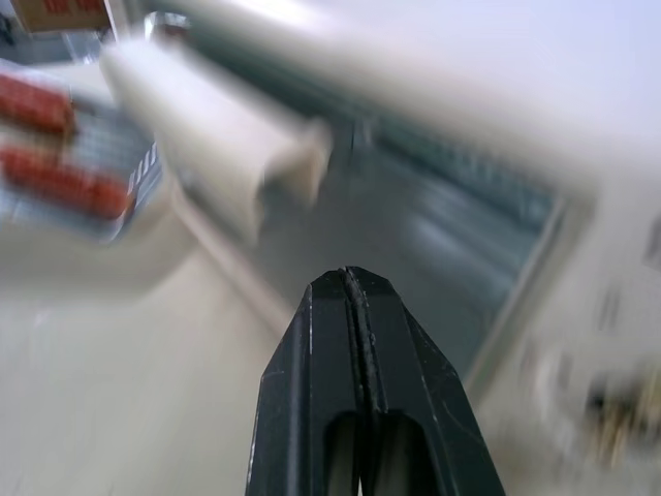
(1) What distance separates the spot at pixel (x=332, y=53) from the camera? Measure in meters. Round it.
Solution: ~0.12 m.
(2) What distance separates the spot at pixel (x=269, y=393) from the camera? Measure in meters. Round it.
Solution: ~0.06 m.
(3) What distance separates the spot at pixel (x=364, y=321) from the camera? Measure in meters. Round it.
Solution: ~0.07 m.
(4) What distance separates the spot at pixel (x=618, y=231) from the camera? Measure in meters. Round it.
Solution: ~0.08 m.
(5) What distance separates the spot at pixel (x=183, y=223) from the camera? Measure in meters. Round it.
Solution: ~0.34 m.
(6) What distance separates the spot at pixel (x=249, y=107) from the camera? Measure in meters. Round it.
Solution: ~0.15 m.
